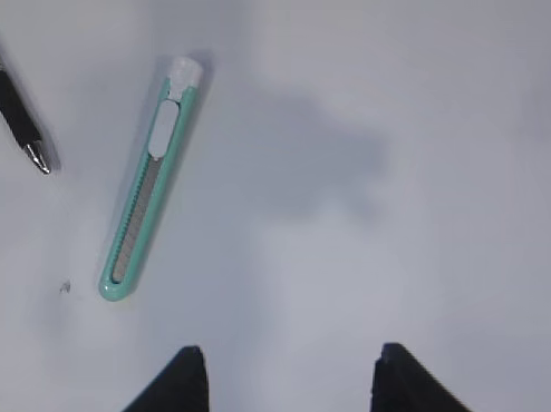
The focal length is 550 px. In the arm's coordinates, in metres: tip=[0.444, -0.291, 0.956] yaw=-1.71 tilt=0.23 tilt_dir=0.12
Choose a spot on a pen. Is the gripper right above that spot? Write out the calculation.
Pen: pixel (29, 130)
Going straight down, the gripper lands at: (301, 231)
Error right in the image: about -0.135 m
Error up in the image: about 0.050 m
Image right, in the arm's axes = (cos(yaw), sin(yaw)) = (cos(-1.71), sin(-1.71)) = (-0.139, -0.990)
Image up, in the arm's axes = (-sin(yaw), cos(yaw)) = (0.990, -0.139)
Move = error right * image right + error up * image up = -0.135 * (-0.139, -0.990) + 0.050 * (0.990, -0.139) = (0.068, 0.127) m
Goal = tip + move = (0.444, -0.291) + (0.068, 0.127) = (0.512, -0.164) m
Length of the move = sqrt(0.068^2 + 0.127^2) = 0.144 m
Lined up (within 0.02 m)? 0.144 >= 0.02, so no
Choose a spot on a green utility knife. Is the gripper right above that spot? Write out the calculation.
Green utility knife: pixel (175, 103)
Going straight down, the gripper lands at: (301, 231)
Error right in the image: about -0.061 m
Error up in the image: about 0.064 m
Image right, in the arm's axes = (cos(yaw), sin(yaw)) = (cos(-1.71), sin(-1.71)) = (-0.139, -0.990)
Image up, in the arm's axes = (-sin(yaw), cos(yaw)) = (0.990, -0.139)
Move = error right * image right + error up * image up = -0.061 * (-0.139, -0.990) + 0.064 * (0.990, -0.139) = (0.072, 0.051) m
Goal = tip + move = (0.444, -0.291) + (0.072, 0.051) = (0.516, -0.240) m
Length of the move = sqrt(0.072^2 + 0.051^2) = 0.088 m
Lined up (within 0.02 m)? 0.088 >= 0.02, so no
